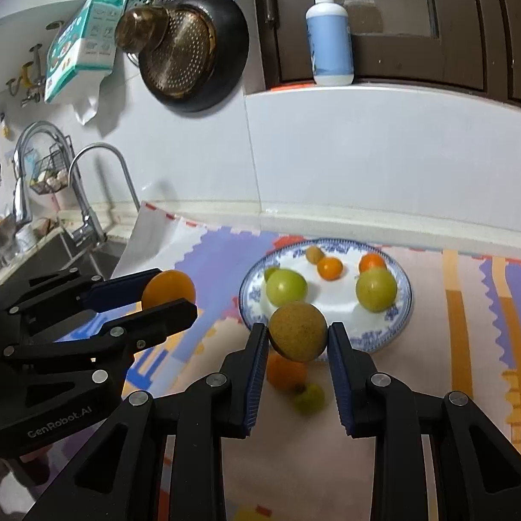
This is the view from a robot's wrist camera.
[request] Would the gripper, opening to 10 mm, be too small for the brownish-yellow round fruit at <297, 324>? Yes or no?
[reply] Yes.
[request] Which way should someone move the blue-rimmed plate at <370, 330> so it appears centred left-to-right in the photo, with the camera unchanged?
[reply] Left.
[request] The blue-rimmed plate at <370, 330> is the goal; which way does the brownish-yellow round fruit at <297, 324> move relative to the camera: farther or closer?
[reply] Farther.
